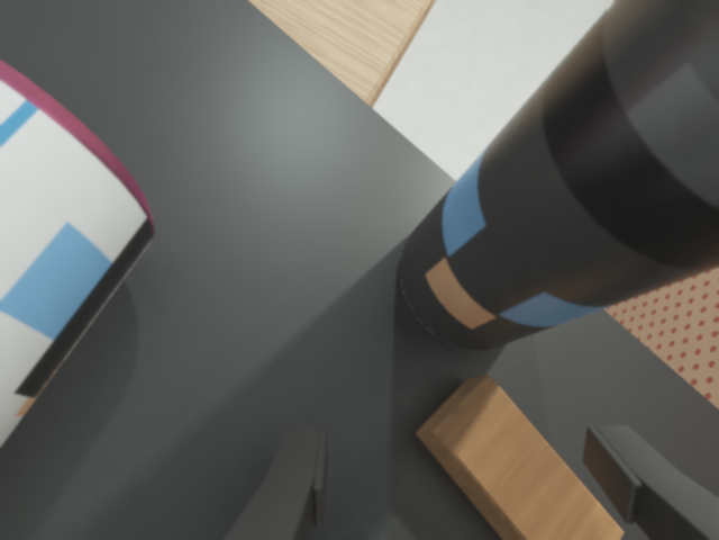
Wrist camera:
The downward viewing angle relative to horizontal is 65 degrees.
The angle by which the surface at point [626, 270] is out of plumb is 0 degrees.
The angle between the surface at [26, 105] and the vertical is 63 degrees.
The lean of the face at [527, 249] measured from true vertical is 0 degrees.
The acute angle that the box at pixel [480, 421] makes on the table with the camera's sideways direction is 48 degrees.
